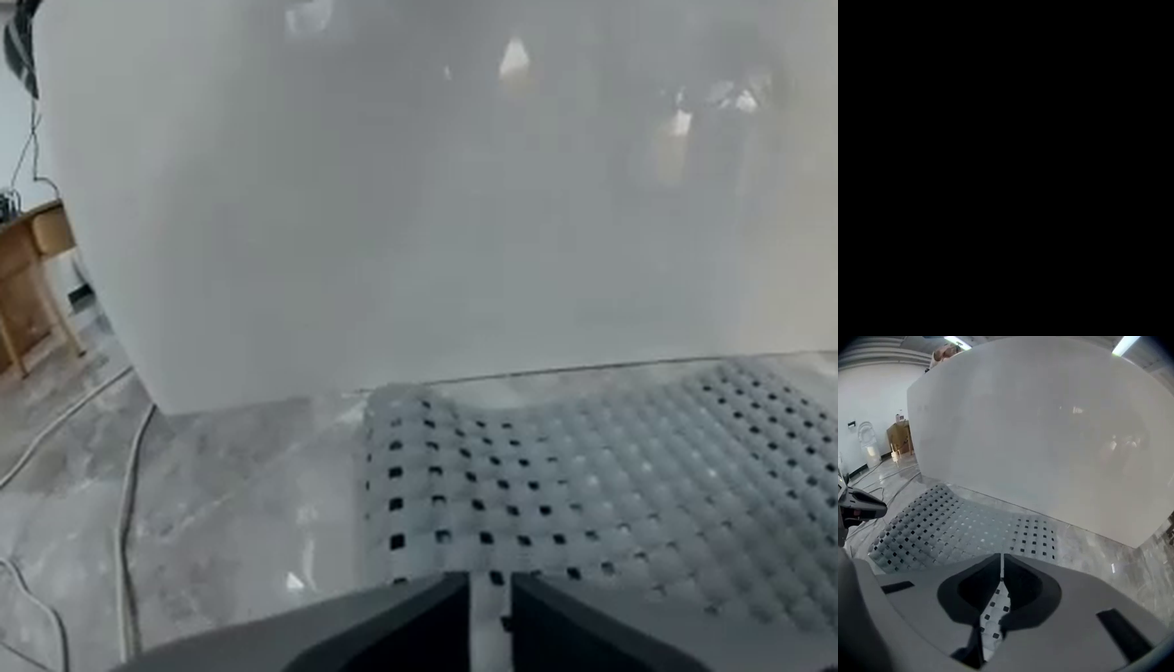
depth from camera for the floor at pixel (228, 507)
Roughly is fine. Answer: 29 centimeters
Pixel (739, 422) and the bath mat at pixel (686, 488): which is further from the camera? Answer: Pixel (739, 422)
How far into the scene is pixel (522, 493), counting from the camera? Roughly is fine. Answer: 24 centimeters
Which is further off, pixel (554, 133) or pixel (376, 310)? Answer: Pixel (376, 310)
